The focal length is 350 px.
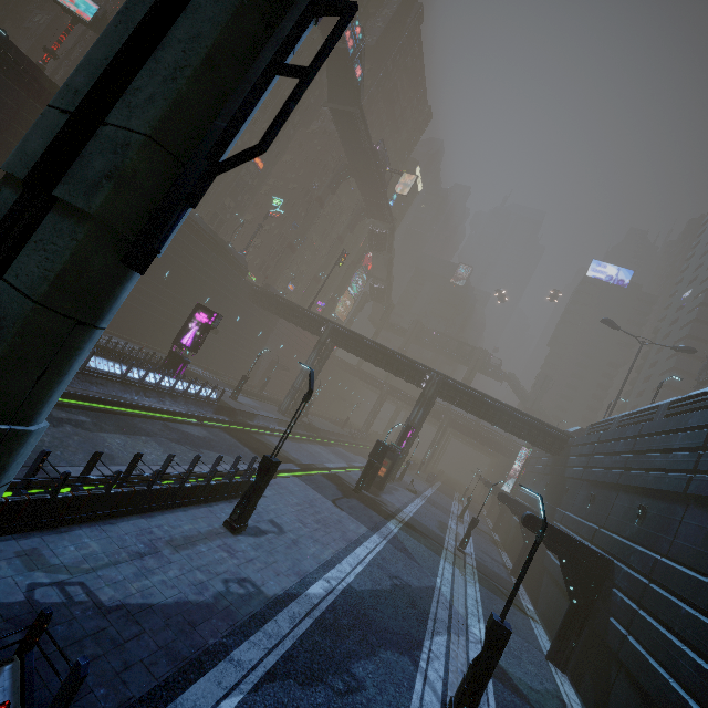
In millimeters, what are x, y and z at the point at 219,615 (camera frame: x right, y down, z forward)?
(-2889, 5624, 7609)

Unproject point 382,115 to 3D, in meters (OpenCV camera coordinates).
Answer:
(5.77, -48.74, 72.38)

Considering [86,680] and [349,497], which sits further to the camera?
[349,497]

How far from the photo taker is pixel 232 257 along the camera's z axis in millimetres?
42219

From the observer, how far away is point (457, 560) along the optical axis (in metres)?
21.9

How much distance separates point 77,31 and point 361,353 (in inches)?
2299

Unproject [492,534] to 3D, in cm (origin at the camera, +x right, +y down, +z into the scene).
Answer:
(1571, 2047, 4006)

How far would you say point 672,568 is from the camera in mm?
11461

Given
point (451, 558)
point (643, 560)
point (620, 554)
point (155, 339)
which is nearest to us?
point (643, 560)

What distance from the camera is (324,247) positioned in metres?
75.8

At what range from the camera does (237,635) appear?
7.36m

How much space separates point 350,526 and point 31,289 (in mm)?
17044

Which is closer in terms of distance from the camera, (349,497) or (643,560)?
(643,560)

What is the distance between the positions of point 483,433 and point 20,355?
227 feet

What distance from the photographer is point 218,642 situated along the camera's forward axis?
22.8 ft

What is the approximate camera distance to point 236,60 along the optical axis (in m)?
3.55

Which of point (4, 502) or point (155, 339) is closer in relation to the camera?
point (4, 502)

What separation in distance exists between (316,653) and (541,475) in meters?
34.6

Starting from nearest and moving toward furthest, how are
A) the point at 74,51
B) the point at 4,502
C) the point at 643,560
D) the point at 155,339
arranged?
1. the point at 4,502
2. the point at 643,560
3. the point at 155,339
4. the point at 74,51

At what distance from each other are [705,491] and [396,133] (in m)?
85.3

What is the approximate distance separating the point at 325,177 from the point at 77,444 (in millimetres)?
62238

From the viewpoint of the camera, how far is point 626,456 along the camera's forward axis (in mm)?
18641

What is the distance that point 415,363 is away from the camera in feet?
124
